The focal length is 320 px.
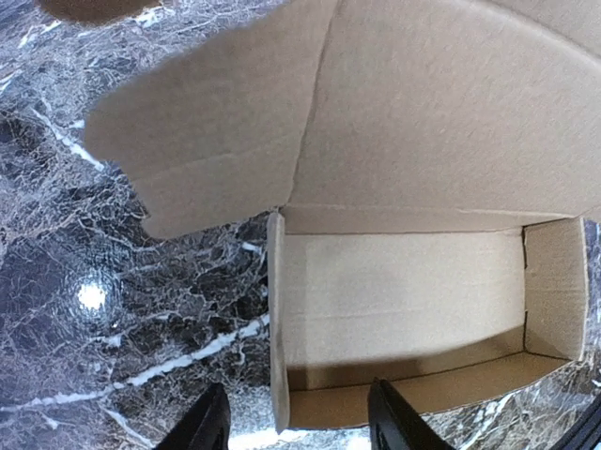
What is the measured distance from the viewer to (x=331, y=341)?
16.6 cm

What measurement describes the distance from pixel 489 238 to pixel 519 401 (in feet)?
0.504

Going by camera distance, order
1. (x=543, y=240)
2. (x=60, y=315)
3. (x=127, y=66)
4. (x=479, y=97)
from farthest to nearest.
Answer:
1. (x=127, y=66)
2. (x=543, y=240)
3. (x=60, y=315)
4. (x=479, y=97)

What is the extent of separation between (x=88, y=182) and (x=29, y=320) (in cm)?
9.1

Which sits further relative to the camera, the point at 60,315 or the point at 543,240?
the point at 543,240

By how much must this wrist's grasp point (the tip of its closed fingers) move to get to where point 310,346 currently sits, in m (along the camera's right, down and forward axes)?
(0.007, 0.010, 0.073)

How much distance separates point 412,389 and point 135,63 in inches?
10.94

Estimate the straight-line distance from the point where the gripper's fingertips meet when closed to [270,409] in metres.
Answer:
0.085

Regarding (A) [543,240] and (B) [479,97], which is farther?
(A) [543,240]

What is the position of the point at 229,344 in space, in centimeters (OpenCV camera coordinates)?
(-3.4, 6.4, 16.5)

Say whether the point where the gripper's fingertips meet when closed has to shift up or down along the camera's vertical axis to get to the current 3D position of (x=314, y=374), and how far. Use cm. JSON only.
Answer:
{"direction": "down", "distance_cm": 2.6}

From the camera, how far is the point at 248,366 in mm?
164

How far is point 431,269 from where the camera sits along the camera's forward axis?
179 mm

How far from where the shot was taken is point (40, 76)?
174mm

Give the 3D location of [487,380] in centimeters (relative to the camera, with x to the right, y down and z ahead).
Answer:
(11.5, 9.1, 15.1)

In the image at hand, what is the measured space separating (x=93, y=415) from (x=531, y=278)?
293mm

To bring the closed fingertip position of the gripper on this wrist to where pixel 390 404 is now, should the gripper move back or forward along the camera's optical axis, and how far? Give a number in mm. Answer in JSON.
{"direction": "back", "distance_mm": 19}

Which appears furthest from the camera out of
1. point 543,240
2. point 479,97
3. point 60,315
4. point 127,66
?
point 127,66

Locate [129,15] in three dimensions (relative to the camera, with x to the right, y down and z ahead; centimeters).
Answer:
(-13.6, -17.5, 20.4)

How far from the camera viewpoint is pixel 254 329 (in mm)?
170

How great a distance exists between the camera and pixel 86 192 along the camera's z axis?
16.6cm

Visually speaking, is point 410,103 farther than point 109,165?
No

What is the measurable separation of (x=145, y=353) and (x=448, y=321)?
0.177 meters

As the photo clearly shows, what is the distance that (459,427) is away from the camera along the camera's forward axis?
18.1cm

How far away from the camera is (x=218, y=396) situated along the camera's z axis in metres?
0.082

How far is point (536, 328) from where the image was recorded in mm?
173

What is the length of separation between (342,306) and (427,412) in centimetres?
7.3
